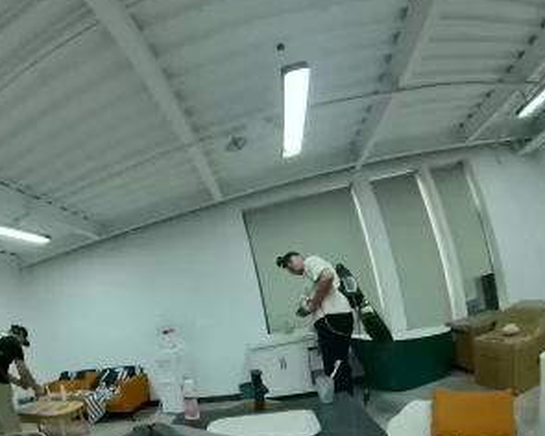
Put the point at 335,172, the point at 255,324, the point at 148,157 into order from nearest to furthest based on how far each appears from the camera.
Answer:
the point at 148,157
the point at 255,324
the point at 335,172

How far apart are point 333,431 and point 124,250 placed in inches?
150.76

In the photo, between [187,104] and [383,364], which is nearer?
[187,104]

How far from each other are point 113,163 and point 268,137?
64.60 inches

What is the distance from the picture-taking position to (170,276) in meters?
3.66

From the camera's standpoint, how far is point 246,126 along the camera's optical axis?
280.6 cm

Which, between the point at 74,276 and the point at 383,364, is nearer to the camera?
the point at 383,364

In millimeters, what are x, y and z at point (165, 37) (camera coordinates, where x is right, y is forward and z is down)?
(-562, 1611, -1166)

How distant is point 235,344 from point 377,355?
171.4 centimetres

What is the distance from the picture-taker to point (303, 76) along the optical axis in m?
1.91

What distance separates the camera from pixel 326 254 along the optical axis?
12.745 ft

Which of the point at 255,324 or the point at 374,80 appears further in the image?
the point at 255,324

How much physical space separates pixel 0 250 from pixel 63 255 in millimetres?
1143

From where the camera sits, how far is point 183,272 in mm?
3688

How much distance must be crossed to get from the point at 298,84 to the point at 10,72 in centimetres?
183.7

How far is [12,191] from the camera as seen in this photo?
80.35 inches

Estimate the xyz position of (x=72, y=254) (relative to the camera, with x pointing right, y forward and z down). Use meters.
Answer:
(-3.172, 3.717, 0.459)

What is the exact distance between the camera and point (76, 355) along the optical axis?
3.20 m

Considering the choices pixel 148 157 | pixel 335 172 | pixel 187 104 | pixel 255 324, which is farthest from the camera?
pixel 335 172

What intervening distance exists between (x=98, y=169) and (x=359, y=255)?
3.34m

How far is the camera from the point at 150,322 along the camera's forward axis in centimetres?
344.4

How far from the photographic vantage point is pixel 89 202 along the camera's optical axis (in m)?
2.99

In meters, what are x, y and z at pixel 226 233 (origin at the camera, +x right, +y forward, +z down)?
(-0.618, 3.879, 0.205)
